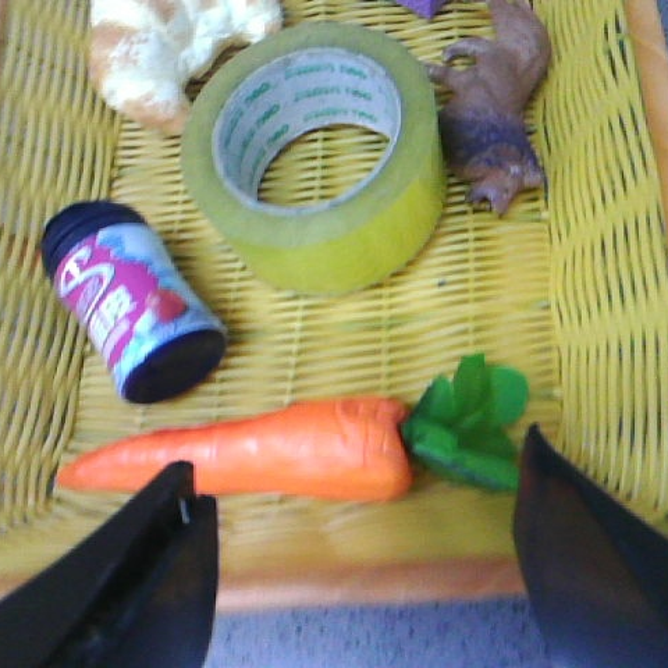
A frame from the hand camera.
(1) After turning the image 90 degrees counterclockwise, is the carrot below or above the croissant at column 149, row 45?
Solution: above
(2) Suppose I rotate this shot 90° clockwise to make it portrait. Will the croissant sit lower or higher in the frame than the carrot?
Solution: higher
(3) If you swept your eyes up from the bottom edge of the picture, which of the carrot or the croissant would you come to first?
Solution: the carrot
